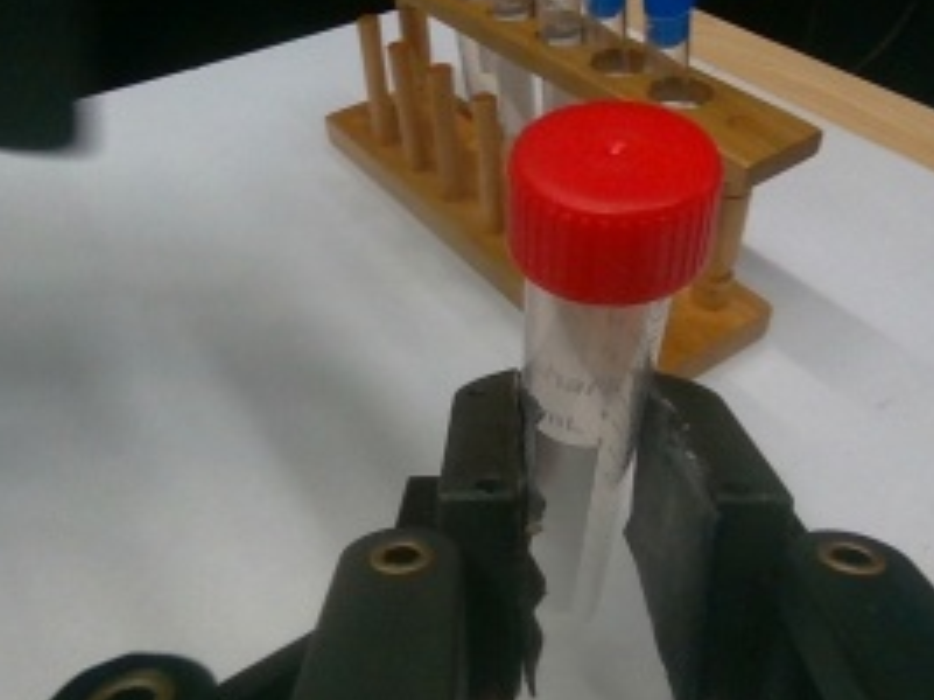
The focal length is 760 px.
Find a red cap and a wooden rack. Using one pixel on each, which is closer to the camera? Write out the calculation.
Red cap: at (613, 166), depth: about 5.9 cm
Wooden rack: at (421, 138), depth: about 34.4 cm
Comparison: 5.9 < 34.4
Answer: red cap
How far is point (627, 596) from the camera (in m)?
0.22
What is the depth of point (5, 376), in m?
0.29
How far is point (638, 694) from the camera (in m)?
0.20
